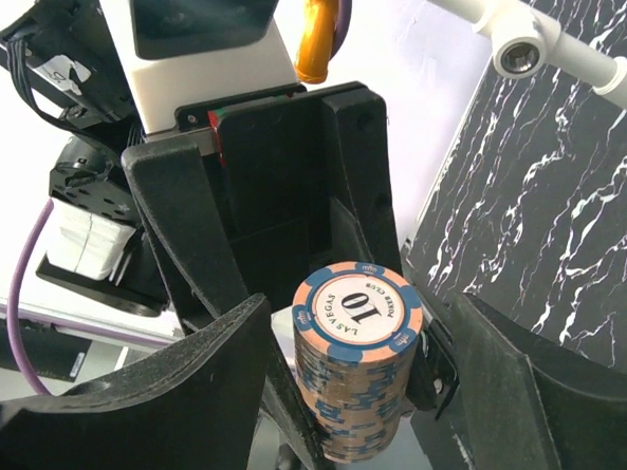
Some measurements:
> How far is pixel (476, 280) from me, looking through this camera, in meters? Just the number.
0.554
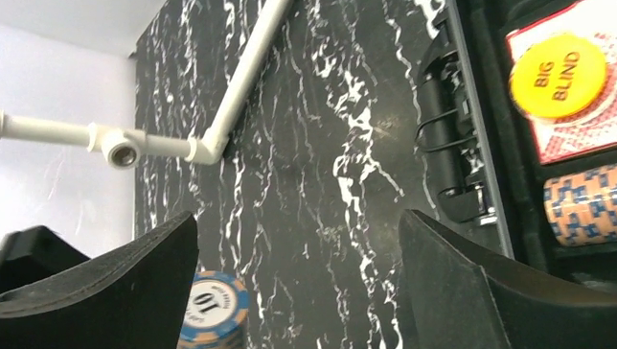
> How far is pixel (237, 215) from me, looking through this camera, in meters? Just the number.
0.550
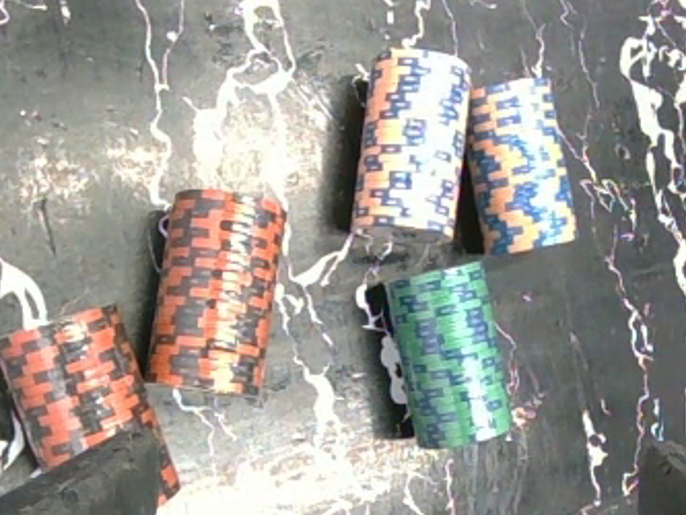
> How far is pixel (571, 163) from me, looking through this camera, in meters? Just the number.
0.411
